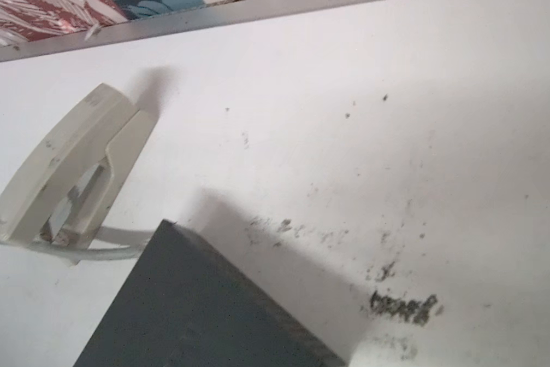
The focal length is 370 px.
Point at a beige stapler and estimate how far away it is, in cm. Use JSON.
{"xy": [53, 207], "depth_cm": 20.7}
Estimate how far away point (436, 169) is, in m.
0.15
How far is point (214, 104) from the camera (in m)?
0.22
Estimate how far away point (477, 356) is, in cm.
13.0
